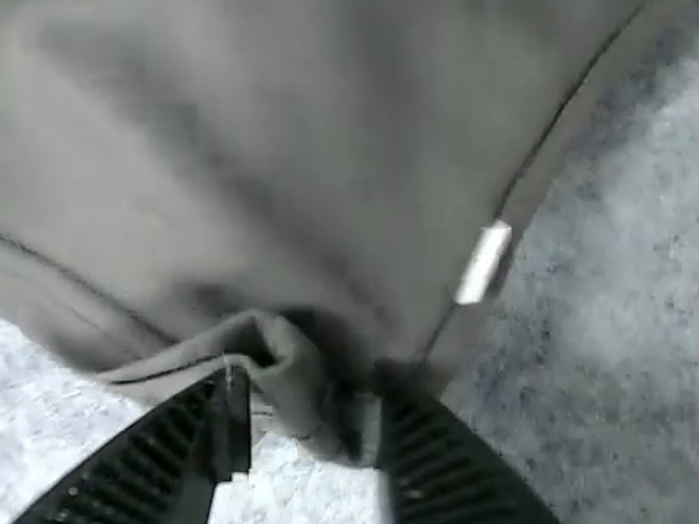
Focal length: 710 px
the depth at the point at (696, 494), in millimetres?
About 173 mm
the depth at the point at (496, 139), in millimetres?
About 149 mm
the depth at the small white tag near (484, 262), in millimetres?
About 152 mm
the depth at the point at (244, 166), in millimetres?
About 149 mm
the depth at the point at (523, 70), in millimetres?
About 147 mm
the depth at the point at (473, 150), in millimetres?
About 149 mm
